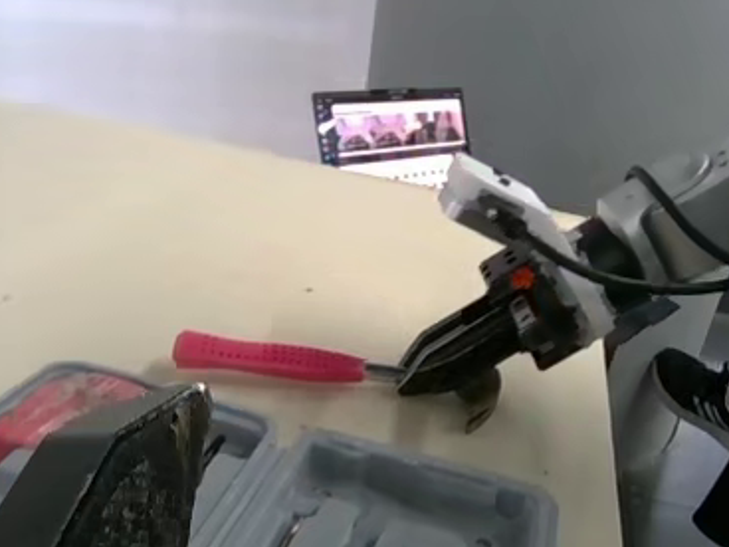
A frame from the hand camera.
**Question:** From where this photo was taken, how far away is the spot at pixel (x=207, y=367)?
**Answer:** 0.398 metres

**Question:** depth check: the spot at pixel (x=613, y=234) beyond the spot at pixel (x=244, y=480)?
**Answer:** Yes

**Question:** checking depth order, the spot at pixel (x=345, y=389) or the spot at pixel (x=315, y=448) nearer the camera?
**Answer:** The spot at pixel (x=315, y=448)

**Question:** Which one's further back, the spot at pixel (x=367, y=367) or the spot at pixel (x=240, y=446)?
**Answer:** The spot at pixel (x=367, y=367)

